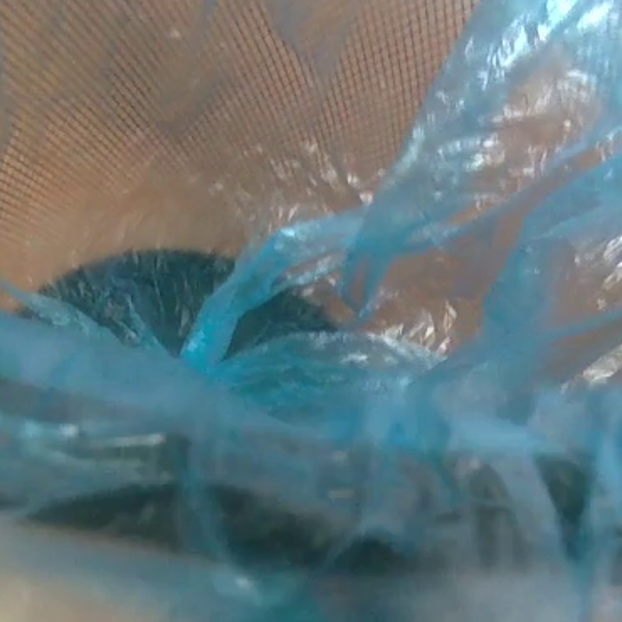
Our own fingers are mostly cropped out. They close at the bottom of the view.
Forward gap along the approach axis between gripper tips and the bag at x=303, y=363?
Roughly 25.4 centimetres ahead of the tips.
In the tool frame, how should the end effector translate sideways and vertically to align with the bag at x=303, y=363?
The gripper should go 2.2 centimetres to the left and 8.2 centimetres down.
